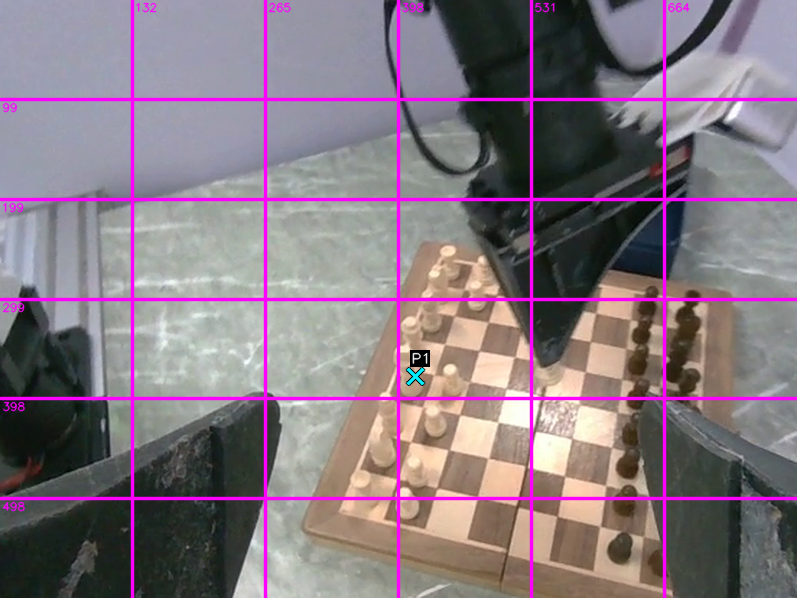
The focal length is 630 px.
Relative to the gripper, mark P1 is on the left.
